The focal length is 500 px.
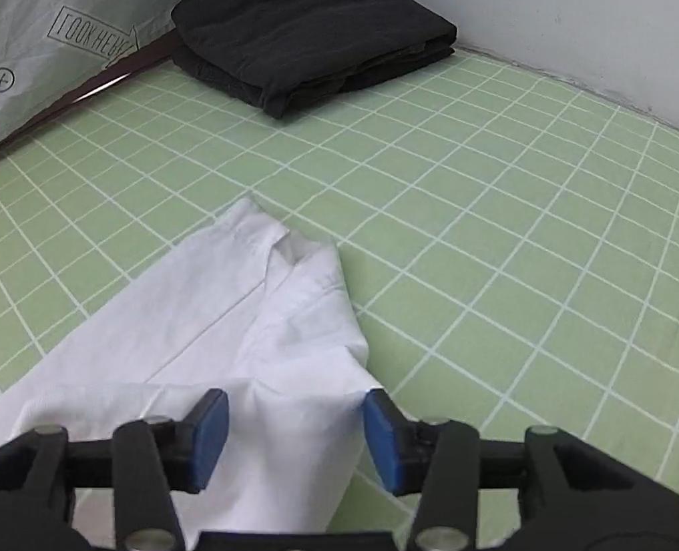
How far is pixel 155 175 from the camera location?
0.401 meters

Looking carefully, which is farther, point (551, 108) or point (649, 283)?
point (551, 108)

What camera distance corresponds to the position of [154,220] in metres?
0.359

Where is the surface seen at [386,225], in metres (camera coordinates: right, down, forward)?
(0.032, -0.034, 0.340)

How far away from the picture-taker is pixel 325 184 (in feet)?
1.237

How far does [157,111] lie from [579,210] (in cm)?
42.4

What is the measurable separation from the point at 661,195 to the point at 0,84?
65.5cm

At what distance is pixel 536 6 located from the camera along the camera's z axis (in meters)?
0.472

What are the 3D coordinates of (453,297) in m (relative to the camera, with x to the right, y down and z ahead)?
(0.068, 0.013, 0.293)

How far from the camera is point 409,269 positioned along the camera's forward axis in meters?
0.311

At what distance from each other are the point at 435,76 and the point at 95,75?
0.394 metres

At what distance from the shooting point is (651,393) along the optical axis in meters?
0.239

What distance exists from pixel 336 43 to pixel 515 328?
337mm

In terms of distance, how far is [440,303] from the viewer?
290 millimetres

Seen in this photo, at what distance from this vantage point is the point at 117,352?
10.52 inches

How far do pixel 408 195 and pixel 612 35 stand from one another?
32.1cm

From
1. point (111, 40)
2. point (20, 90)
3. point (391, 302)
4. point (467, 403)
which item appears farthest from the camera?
point (111, 40)

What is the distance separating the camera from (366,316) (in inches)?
11.26

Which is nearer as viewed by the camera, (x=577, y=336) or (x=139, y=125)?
(x=577, y=336)

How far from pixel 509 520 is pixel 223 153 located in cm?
35.8

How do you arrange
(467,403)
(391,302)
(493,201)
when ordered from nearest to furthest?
(467,403) < (391,302) < (493,201)

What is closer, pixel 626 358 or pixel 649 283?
pixel 626 358

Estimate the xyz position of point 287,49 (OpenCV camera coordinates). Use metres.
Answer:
(-0.049, -0.227, 0.463)
